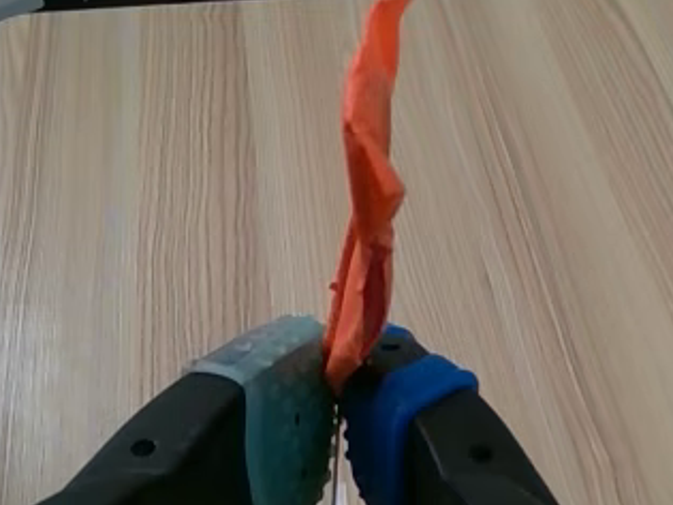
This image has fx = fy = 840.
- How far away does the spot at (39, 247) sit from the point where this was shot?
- 56.3 centimeters
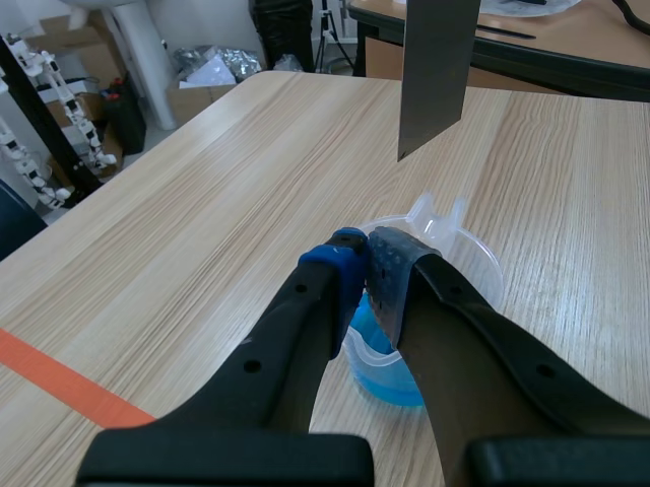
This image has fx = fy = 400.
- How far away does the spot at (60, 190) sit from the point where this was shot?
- 159.0 centimeters
